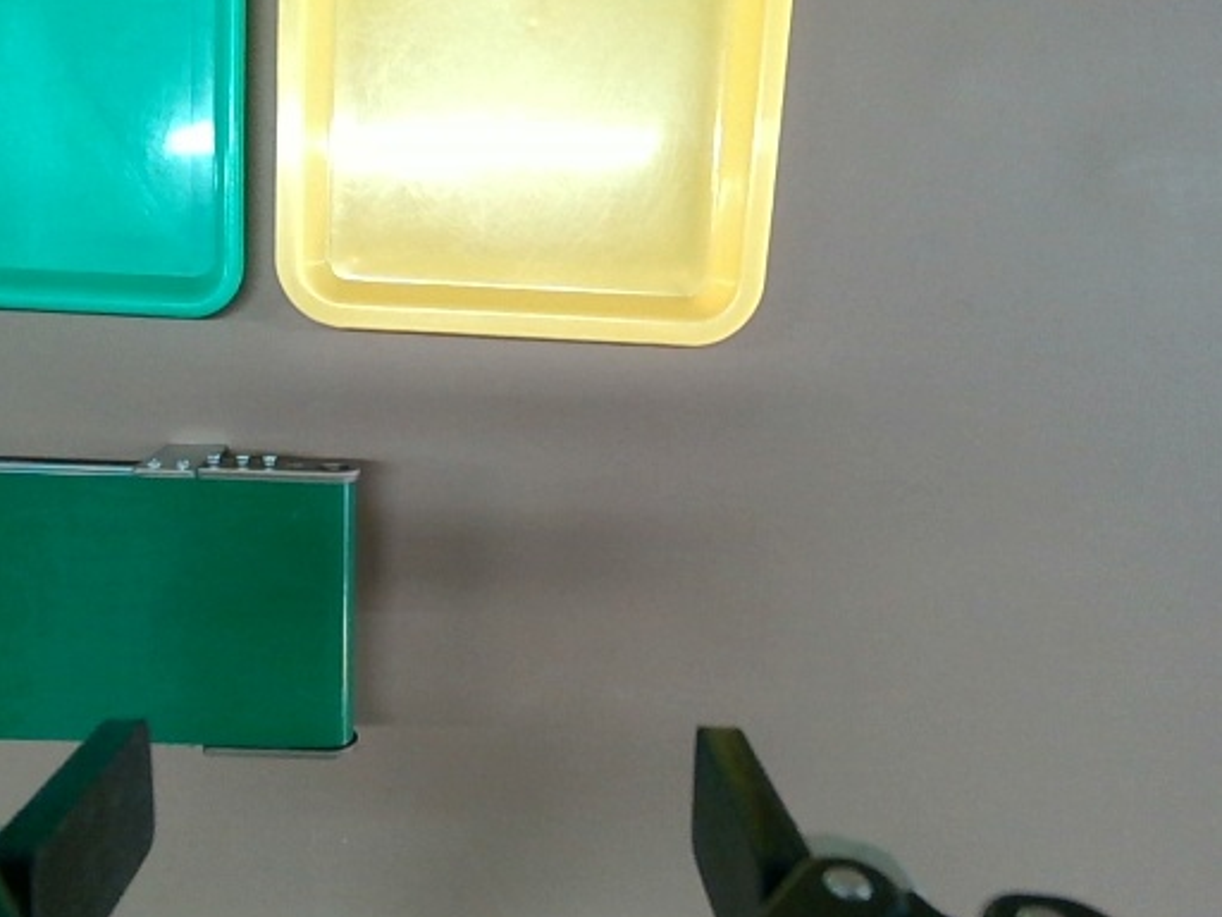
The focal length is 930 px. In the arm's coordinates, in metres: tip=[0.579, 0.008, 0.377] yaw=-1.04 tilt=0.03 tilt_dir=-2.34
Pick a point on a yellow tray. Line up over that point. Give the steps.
Yellow tray: at (538, 25)
Going straight down, the gripper lands at: (462, 420)
Offset right in the picture: about 0.045 m
Offset up in the picture: about 0.219 m
Picture right, in the arm's axes = (cos(yaw), sin(yaw)) = (cos(-1.04), sin(-1.04)) = (0.506, -0.862)
Picture up, in the arm's axes = (-sin(yaw), cos(yaw)) = (0.862, 0.506)
Move = offset right * picture right + offset up * picture up = 0.045 * (0.506, -0.862) + 0.219 * (0.862, 0.506) = (0.212, 0.072) m
New position = tip + move = (0.579, 0.008) + (0.212, 0.072) = (0.791, 0.080) m
Distance to move = sqrt(0.212^2 + 0.072^2) = 0.224 m
Lined up before the move (within 0.02 m)? 0.224 >= 0.02, so no
